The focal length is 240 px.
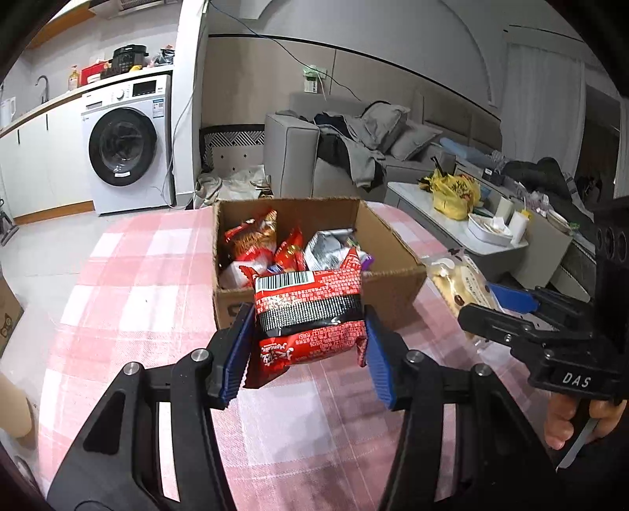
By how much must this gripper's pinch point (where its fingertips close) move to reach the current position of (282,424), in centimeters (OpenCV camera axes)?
(-2.4, 14.4, 6.8)

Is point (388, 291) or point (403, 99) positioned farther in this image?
point (403, 99)

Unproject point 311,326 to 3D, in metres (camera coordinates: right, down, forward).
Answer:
(0.003, 0.036, 0.108)

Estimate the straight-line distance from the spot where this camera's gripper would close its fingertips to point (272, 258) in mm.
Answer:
177

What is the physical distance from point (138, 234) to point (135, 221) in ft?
0.224

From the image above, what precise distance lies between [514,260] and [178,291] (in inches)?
61.44

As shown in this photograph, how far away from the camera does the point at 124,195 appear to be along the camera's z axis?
145.0cm

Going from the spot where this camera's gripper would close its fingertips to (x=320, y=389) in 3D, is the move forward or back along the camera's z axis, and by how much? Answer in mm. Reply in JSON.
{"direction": "forward", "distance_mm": 107}

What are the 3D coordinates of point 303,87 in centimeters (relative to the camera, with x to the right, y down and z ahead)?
(-2.3, -151.7, 191.7)

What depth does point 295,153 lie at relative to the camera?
4.548 ft

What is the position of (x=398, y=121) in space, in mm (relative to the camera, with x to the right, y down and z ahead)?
(870, -1205, 1937)

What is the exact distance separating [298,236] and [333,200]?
0.285 feet

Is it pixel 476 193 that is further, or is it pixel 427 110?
pixel 427 110

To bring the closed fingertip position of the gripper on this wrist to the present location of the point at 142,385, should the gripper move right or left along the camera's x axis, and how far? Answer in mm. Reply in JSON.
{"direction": "left", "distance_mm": 54}

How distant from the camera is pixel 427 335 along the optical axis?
1.020 ft

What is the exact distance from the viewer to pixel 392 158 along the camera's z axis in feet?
6.584

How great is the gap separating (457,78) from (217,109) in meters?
3.158

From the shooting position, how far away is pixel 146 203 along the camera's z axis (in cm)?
155.9

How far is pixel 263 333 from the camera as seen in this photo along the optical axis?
108 millimetres

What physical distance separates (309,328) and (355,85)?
264.1cm

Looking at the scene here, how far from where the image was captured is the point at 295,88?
189.7 centimetres

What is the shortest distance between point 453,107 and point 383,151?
5.893 feet

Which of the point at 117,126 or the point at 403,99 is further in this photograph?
the point at 403,99

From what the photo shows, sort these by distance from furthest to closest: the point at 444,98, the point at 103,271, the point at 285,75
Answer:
1. the point at 444,98
2. the point at 285,75
3. the point at 103,271

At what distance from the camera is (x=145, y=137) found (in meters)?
1.227

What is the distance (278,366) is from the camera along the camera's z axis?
0.102m

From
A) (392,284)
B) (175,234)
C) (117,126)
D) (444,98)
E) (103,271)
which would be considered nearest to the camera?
(392,284)
